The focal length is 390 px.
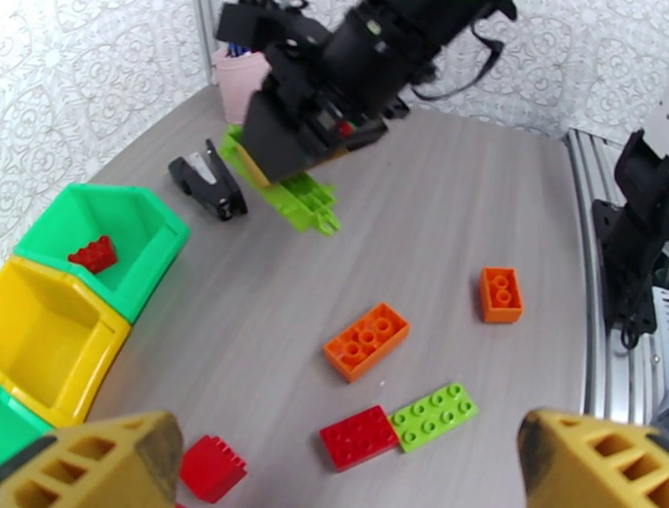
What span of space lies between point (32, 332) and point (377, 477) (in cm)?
39.0

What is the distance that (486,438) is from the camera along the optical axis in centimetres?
24.9

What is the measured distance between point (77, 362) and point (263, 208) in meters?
0.269

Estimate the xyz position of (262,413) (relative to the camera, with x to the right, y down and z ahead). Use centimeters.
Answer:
(-5.6, 12.3, 27.7)

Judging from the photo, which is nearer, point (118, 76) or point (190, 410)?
point (190, 410)

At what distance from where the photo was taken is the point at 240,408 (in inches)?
11.04

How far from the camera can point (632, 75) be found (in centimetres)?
43.2

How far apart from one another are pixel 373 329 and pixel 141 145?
51.9 cm

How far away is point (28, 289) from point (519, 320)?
513 mm

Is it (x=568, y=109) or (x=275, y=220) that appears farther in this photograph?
(x=568, y=109)

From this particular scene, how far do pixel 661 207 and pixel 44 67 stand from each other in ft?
2.572

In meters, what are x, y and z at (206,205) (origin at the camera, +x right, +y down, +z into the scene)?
(-0.149, -0.056, 0.430)

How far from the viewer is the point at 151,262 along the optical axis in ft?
1.105

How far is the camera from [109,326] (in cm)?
28.5

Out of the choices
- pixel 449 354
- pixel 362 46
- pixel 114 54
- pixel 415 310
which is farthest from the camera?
pixel 114 54

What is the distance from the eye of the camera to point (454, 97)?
0.626 meters

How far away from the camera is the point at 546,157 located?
0.491 meters

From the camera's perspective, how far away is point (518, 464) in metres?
0.230

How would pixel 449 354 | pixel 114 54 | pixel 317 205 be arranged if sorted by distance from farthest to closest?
1. pixel 114 54
2. pixel 449 354
3. pixel 317 205

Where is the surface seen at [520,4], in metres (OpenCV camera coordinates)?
(0.294, -0.398, 0.458)

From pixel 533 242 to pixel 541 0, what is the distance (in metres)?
0.407

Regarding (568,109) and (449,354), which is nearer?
(449,354)

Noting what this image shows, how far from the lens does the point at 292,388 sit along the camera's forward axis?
0.954ft
